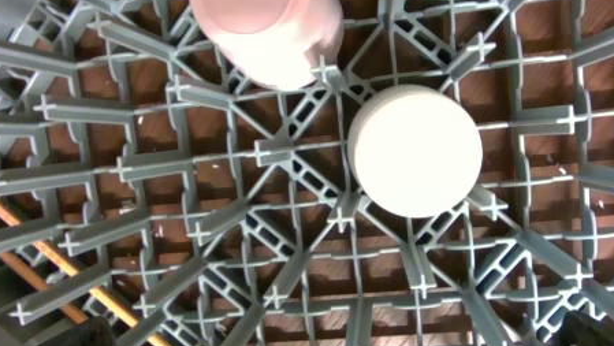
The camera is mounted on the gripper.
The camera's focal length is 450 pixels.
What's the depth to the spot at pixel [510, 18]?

27.2 centimetres

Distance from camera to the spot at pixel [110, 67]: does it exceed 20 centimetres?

yep

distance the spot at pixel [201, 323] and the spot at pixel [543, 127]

25.8 centimetres

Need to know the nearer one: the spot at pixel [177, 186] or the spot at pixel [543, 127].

the spot at pixel [543, 127]

